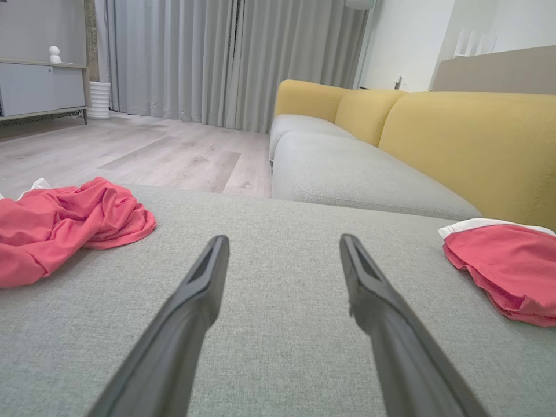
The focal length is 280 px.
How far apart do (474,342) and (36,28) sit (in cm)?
344.9

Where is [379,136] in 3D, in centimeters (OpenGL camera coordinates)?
(63.6, 45.1, -177.6)

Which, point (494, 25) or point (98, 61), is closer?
point (494, 25)

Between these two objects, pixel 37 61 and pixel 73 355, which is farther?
pixel 37 61

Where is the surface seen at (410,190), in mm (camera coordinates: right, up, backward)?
(369, 49, -780)

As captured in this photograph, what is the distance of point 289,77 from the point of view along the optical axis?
140.93 inches

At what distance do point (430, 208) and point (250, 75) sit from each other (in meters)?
3.368

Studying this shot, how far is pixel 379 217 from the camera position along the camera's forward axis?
0.487 m

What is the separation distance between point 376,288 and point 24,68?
8.689 feet

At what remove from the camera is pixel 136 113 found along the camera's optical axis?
12.052ft

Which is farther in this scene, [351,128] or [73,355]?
[351,128]

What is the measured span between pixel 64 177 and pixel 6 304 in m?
1.533

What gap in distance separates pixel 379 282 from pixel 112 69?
431.0 centimetres

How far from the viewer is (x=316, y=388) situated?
189mm

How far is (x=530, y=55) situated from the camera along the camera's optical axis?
1.103 m

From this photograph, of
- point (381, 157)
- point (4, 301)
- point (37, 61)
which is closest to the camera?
point (4, 301)

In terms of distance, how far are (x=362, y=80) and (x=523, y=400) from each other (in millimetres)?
3558

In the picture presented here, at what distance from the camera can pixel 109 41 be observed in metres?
3.365

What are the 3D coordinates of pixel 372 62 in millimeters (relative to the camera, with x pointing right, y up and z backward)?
(993, 1533, -2986)

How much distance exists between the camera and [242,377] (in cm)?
19.0

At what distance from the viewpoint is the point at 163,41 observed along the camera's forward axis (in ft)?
11.191

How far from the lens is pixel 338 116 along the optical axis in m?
2.737

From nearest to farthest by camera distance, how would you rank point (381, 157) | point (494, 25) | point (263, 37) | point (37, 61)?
point (381, 157) < point (494, 25) < point (37, 61) < point (263, 37)
